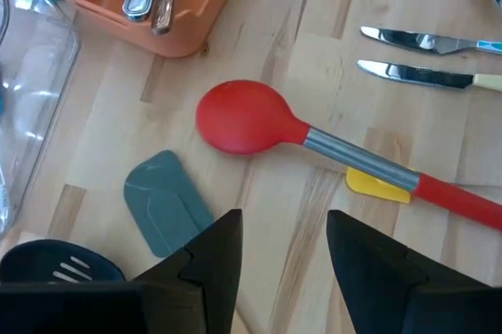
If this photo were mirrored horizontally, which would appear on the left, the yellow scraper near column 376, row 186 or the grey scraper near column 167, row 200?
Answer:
The yellow scraper
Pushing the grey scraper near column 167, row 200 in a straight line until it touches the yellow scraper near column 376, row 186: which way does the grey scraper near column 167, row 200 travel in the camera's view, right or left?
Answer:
Right
